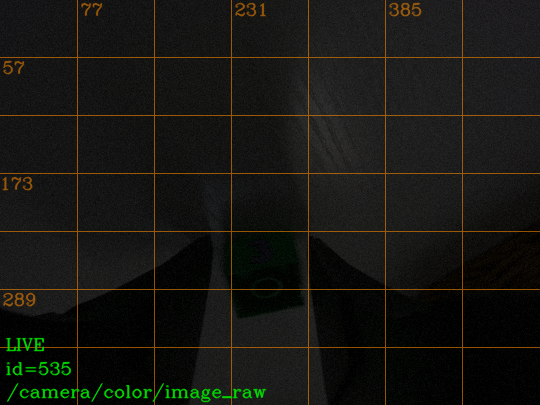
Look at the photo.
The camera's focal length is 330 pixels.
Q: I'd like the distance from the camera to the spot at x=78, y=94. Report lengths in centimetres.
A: 11 cm.
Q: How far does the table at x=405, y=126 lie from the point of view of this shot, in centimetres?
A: 13 cm.
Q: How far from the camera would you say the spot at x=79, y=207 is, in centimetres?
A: 13 cm.
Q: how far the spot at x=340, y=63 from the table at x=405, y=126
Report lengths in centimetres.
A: 4 cm.
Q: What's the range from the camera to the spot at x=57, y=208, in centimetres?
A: 13 cm.
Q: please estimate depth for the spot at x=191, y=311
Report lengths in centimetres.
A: 11 cm.
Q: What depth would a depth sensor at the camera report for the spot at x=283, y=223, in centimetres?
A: 15 cm.
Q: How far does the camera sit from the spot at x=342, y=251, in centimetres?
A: 17 cm.
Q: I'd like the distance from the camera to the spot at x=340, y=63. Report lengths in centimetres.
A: 11 cm.
